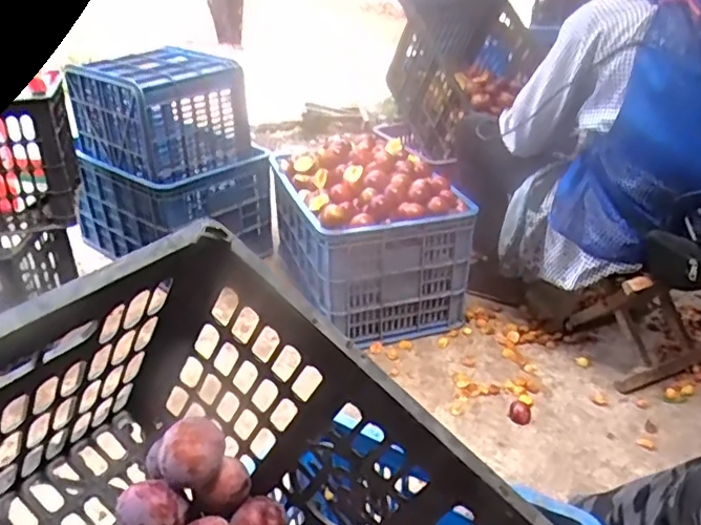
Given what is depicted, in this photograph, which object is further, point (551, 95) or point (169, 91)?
point (169, 91)

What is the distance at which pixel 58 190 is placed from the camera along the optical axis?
4.449 feet

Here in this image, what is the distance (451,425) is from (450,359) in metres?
0.203

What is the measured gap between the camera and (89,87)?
1.515m

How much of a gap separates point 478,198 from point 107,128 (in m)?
0.980

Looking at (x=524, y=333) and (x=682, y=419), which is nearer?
(x=682, y=419)

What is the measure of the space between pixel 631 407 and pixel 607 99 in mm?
627

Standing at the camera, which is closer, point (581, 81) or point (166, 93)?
point (581, 81)

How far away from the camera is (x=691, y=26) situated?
972mm

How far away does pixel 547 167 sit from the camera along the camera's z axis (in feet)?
4.379

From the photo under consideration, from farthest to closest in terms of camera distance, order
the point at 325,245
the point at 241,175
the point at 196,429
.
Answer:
the point at 241,175, the point at 325,245, the point at 196,429

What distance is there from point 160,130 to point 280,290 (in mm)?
1141

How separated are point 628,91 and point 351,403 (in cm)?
86.3

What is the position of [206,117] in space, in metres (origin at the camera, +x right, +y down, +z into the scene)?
(-0.374, -0.377, 1.592)

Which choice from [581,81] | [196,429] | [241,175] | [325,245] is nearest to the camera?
[196,429]

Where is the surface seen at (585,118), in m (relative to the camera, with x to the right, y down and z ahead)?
(0.462, -0.284, 1.208)

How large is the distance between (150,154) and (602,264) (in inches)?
42.53

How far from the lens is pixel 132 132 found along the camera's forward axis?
4.930ft

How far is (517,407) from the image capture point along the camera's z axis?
4.116 ft

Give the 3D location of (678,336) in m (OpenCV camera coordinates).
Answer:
(0.804, 0.181, 1.504)

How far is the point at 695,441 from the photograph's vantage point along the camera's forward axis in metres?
1.191

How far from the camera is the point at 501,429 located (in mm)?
1223

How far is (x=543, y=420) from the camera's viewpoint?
1.234 metres
